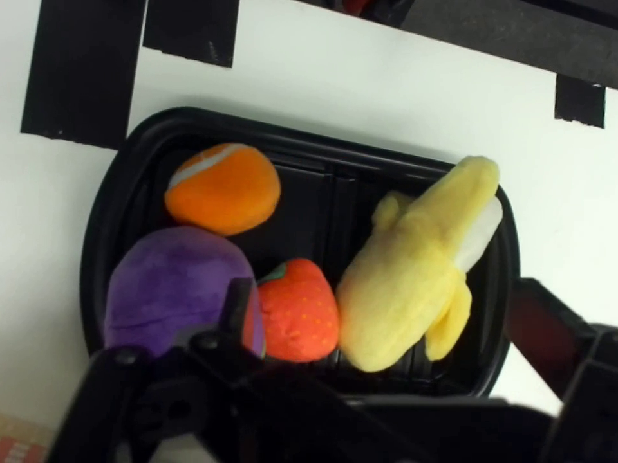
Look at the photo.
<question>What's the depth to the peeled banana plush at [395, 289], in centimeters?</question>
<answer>That's 24.0 cm.</answer>
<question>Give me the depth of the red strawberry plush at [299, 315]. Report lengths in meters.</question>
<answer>0.230 m or so.</answer>
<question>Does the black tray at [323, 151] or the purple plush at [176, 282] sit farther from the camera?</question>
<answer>That would be the black tray.</answer>
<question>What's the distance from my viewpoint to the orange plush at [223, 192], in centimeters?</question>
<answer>22.0 cm.</answer>
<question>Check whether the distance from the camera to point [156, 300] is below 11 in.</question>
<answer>Yes.</answer>
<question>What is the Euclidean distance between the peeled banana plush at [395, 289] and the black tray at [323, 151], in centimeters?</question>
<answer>They're about 8.5 cm apart.</answer>
